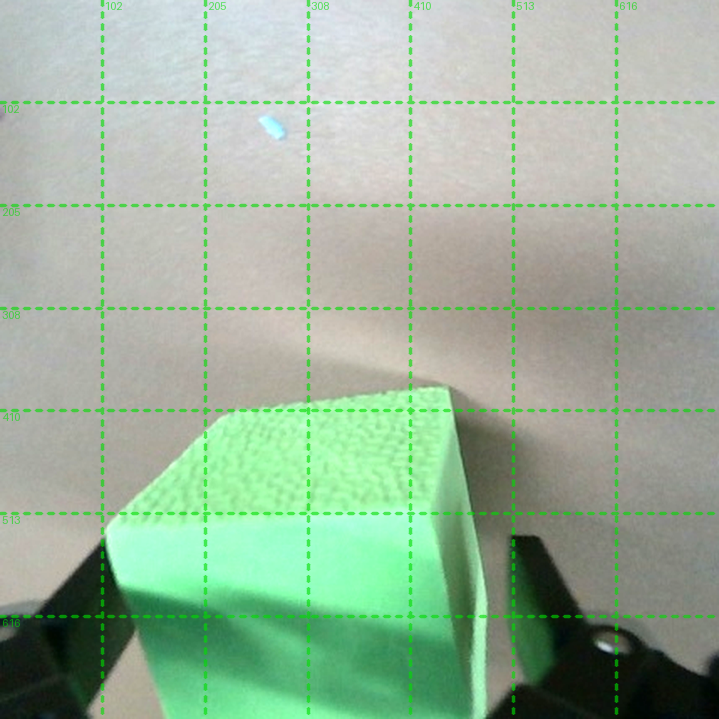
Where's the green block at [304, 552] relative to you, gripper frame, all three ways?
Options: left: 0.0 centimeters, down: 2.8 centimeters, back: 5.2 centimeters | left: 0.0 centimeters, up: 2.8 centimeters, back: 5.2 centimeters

left: 0.0 centimeters, up: 2.8 centimeters, back: 5.2 centimeters

